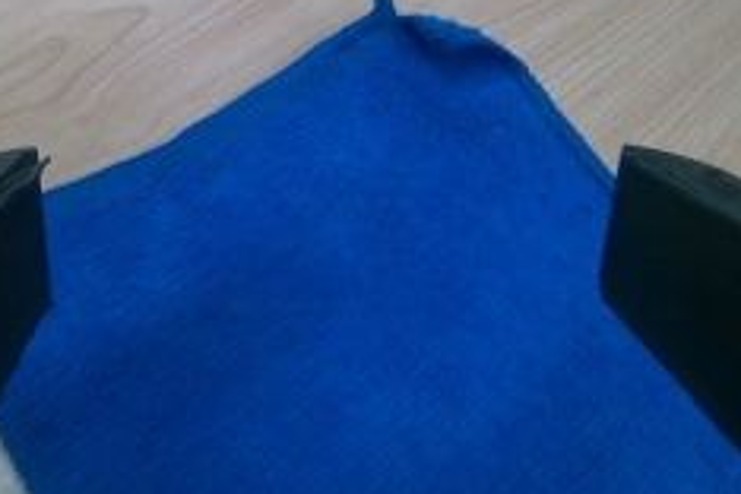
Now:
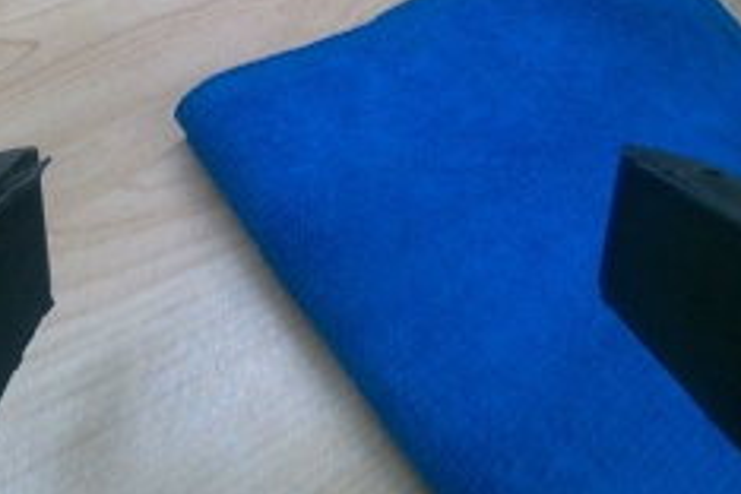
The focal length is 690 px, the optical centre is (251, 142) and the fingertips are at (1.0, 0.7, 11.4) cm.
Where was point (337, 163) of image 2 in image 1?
[94, 326]
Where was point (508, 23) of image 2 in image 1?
[329, 134]
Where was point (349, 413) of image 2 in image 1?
out of view
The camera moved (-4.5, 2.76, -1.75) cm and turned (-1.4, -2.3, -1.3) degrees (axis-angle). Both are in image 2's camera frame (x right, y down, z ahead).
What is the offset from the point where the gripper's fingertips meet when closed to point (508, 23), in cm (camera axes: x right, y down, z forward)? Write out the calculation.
In image 1: (329, 134)
Lens distortion: small
With the camera's turn undone = (329, 134) rotated by (1.4, 2.3, 1.3) degrees = (358, 119)
Shift in x = 358 - 508 = -150 px
Pixels from centre = 358 - 251 = 107 px
Depth = (focal length · move right - pixels from centre · move ahead) / shift = (690 · (-4.5) - 107 · (-1.75)) / (-150) = (-3105 - (-187.25)) / (-150) = -2917.75 / (-150) = 19.5 cm
Right of the camera = (x - centre x) · depth / focal length = (508 - 251) · 19.5 / 690 = 7.3 cm
Down from the camera = (y - centre y) · depth / focal length = (23 - 142) · 19.5 / 690 = -3.4 cm
Offset = (right, down, depth) - fingertips = (7.3, -3.4, 19.5) - (1.0, 0.7, 11.4) = (6.3, -4.1, 8.1) cm
If I closed now, would that point be between the fingertips? no
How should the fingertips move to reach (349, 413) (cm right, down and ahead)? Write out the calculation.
In image 1: out of view, so can't triangulate
Depth ≈ 14.1 cm
Right of the camera = (x - centre x) · depth / focal length = (349 - 251) · 14.1 / 690 = 2.0 cm
Down from the camera = (y - centre y) · depth / focal length = (413 - 142) · 14.1 / 690 = 5.5 cm
Offset = (right, down, depth) - fingertips = (2.0, 5.5, 14.1) - (1.0, 0.7, 11.4) = (1.0, 4.8, 2.7) cm
If I closed now, would that point be between the fingertips? no
